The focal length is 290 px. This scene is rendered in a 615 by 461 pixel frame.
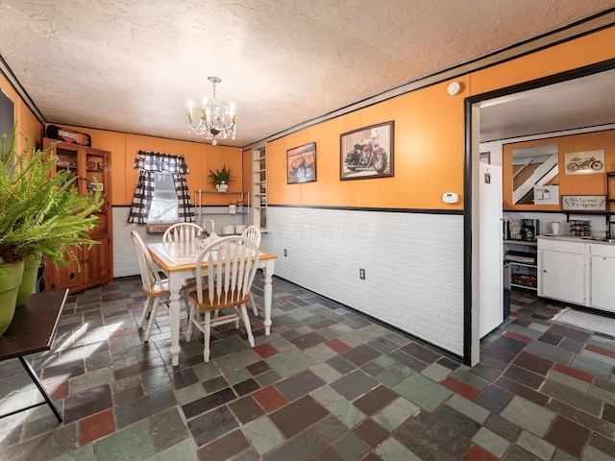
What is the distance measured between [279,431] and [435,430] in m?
0.88

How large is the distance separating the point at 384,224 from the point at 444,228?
2.14 ft

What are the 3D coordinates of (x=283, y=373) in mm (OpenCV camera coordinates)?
(-175, 1063, 2193)

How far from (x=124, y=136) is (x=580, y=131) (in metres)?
6.73

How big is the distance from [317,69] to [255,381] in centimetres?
254

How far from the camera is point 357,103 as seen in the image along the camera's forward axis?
3.28m

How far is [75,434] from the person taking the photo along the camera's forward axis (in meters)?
1.62

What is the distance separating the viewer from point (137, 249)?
2609mm

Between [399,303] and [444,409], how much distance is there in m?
1.16

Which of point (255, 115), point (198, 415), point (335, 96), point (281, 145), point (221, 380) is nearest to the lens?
point (198, 415)

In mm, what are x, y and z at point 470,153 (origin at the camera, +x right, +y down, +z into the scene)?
(1279, -608, 2312)

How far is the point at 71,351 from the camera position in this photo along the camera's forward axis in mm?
2484

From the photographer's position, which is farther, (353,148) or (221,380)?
(353,148)

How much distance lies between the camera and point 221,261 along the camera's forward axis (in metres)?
2.31

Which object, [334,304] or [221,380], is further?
[334,304]

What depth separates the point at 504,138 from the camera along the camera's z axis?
184 inches

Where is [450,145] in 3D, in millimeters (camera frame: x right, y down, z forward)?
(1184, -706, 2443)

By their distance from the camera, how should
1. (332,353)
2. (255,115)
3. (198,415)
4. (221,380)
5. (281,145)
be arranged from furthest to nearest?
(281,145) > (255,115) > (332,353) > (221,380) > (198,415)

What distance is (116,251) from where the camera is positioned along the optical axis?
481 cm

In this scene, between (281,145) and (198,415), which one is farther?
(281,145)

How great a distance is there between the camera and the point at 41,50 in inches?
88.7

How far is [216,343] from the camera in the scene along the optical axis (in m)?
2.64

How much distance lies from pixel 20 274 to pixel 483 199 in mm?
3082
